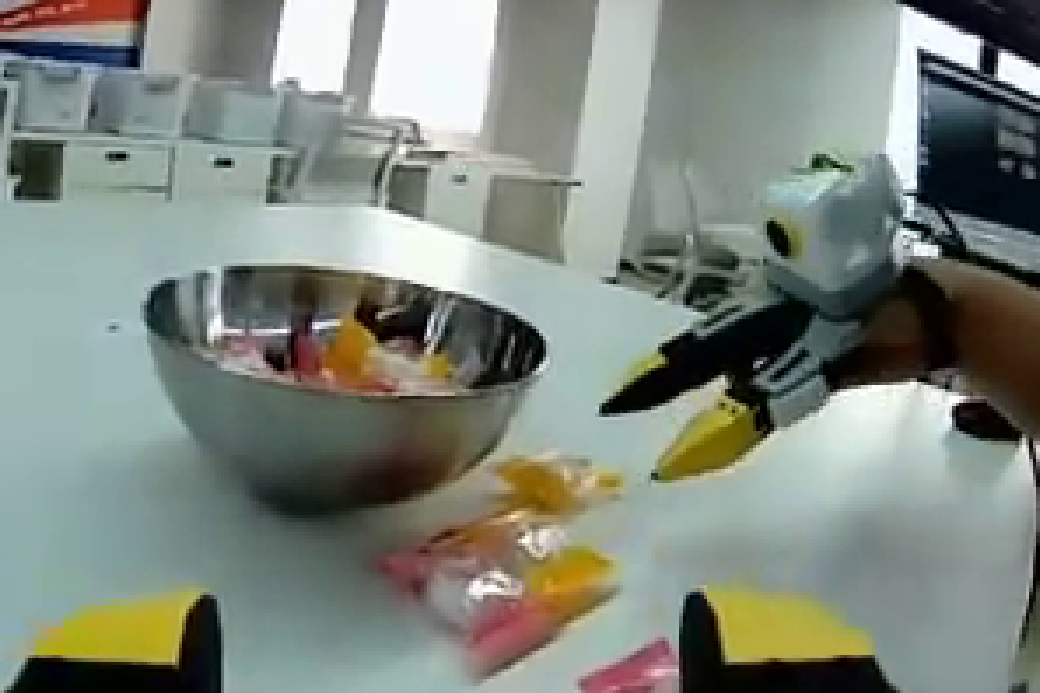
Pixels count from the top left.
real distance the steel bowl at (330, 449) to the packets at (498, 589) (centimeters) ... 8.7
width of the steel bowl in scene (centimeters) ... 15.4
